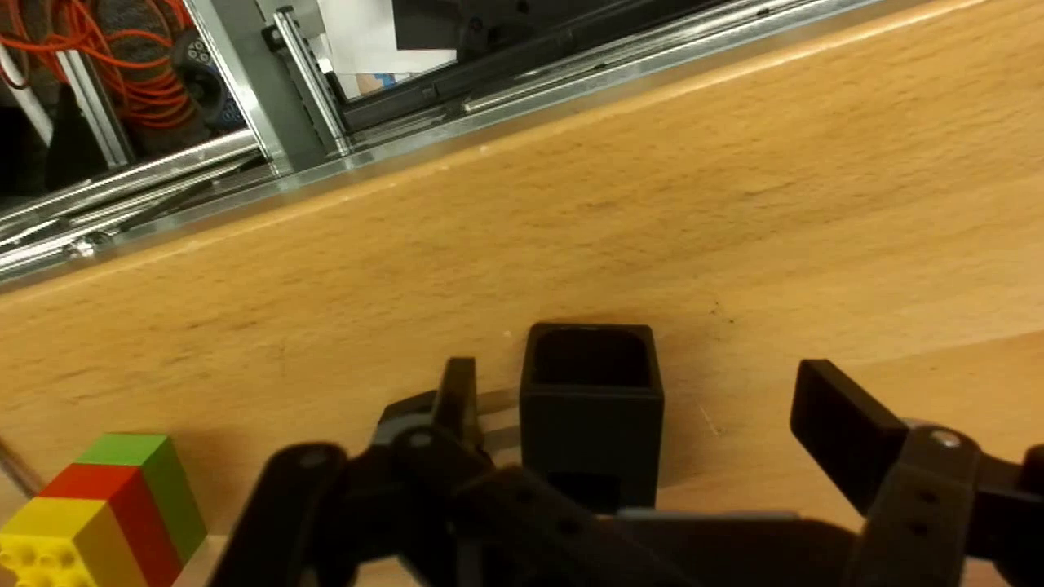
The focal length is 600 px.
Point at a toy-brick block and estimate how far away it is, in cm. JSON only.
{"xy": [110, 483], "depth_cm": 24.2}
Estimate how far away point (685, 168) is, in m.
0.193
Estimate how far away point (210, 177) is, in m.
0.476
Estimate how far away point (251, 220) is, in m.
0.218
